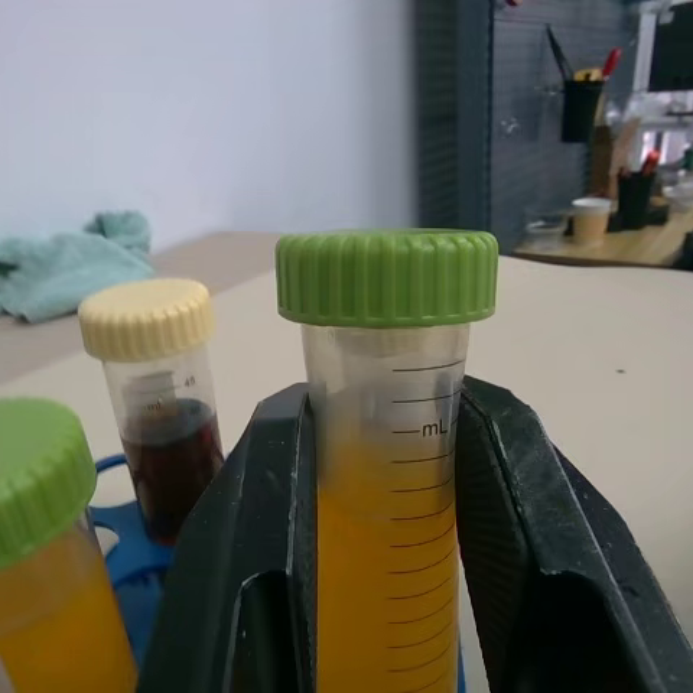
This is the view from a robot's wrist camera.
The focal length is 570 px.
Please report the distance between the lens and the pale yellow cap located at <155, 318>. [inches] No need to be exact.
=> Approx. 6 in.
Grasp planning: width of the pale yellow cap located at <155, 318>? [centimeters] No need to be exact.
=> Approx. 3 cm.
